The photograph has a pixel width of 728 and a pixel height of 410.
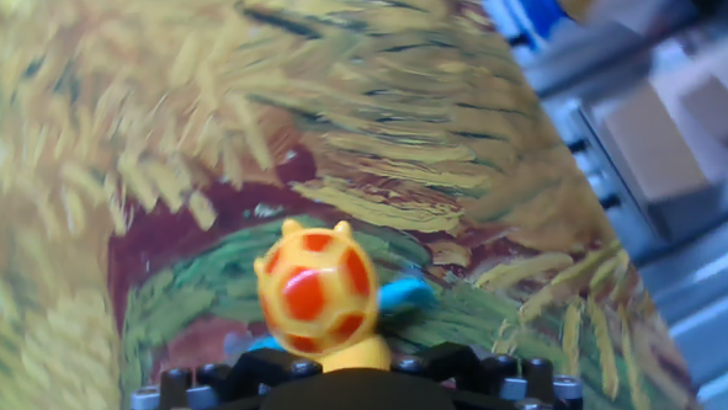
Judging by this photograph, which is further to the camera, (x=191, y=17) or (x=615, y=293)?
(x=191, y=17)

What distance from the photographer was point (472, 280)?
33.9 cm

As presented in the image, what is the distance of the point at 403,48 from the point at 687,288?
23.1 cm

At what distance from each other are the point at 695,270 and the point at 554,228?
88 millimetres

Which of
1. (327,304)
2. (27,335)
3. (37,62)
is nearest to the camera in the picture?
(327,304)

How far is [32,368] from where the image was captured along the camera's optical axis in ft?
1.081

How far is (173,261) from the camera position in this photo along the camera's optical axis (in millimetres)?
340

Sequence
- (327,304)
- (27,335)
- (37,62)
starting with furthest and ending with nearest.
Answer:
(37,62), (27,335), (327,304)

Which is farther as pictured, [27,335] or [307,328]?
[27,335]

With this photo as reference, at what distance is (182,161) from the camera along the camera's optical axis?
349mm

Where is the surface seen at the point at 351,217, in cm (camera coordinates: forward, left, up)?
(34.5, 0.8, -0.8)

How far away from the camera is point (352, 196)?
34.7 centimetres

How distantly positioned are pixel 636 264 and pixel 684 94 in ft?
0.365

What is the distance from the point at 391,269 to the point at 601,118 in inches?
6.40

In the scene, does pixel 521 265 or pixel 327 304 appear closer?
pixel 327 304

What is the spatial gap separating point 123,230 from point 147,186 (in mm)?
30

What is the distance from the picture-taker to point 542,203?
0.347 meters

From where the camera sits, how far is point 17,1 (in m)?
0.366

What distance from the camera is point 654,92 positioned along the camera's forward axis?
0.290 m

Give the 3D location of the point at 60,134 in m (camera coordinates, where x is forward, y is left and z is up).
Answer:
(0.352, 0.191, 0.044)

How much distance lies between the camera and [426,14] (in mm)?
366

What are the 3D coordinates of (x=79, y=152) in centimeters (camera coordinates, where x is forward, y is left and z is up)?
(35.0, 17.8, 3.3)

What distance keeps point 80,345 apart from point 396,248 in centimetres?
19.5
